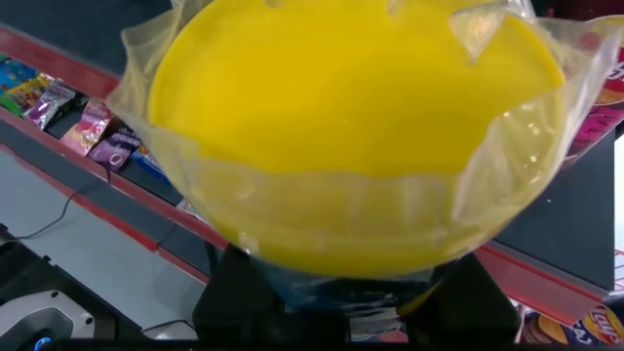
### Can you tell how far the spot at pixel <567, 280> is from the camera, in centimetres? Just the number.
25.1

### Work out how far the spot at pixel <161, 233> is from the camera's viewpoint. In centimetres, please. Just the number.
114.6

### For my depth test, please say which of the spot at pixel <42, 312> and the spot at pixel <67, 223> is the farther object.
spot at pixel <67, 223>

### Determine the distance from the spot at pixel <599, 155> to the spot at pixel <98, 66>. In centimetres, please. Just the number.
58.1

### What is the depth value of the spot at pixel <98, 66>, in centimetres? Just the number.
41.1

### How far away does the spot at pixel <599, 155> sit from the point where this was shot, in centimetres? Just the number.
32.2

### How long would a straight line from the spot at pixel <42, 312> to the spot at pixel <109, 135> be, in centimetres? Just the number.
62.1

### What depth would a depth sensor at the camera report for the spot at pixel <109, 135>, in centimetres? Just the number.
87.9

